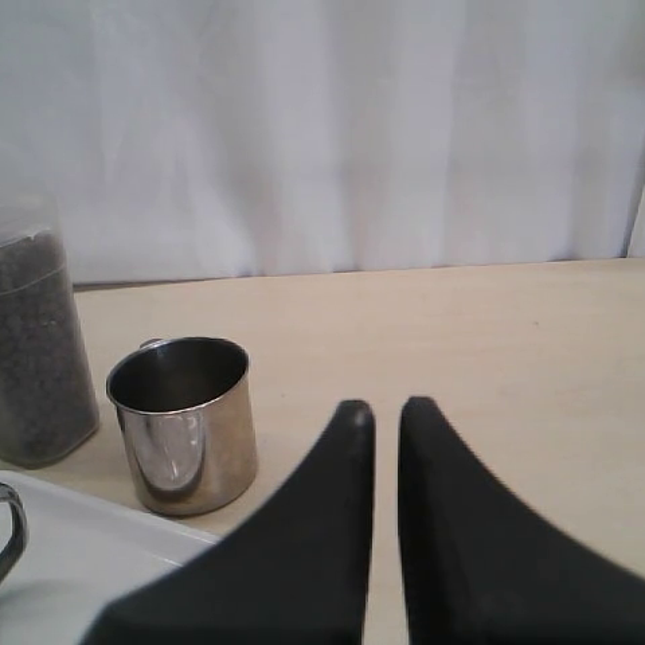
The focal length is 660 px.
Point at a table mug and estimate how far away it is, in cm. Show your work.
Pixel: (179, 393)
Opposite edges: (174, 339), (190, 513)
Apparent size = √((190 - 174)² + (513 - 339)²) = 175 px
Physical size ≈ 10.9 cm
Depth = focal length · physical size / apparent size = 660 · 10.9 / 175 = 41.1 cm
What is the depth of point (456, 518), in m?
0.076
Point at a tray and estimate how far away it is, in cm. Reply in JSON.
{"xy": [94, 550], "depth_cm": 38.2}
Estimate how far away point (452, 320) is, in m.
0.623
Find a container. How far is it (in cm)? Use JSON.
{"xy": [6, 305], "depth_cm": 39.5}
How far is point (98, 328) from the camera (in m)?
0.623
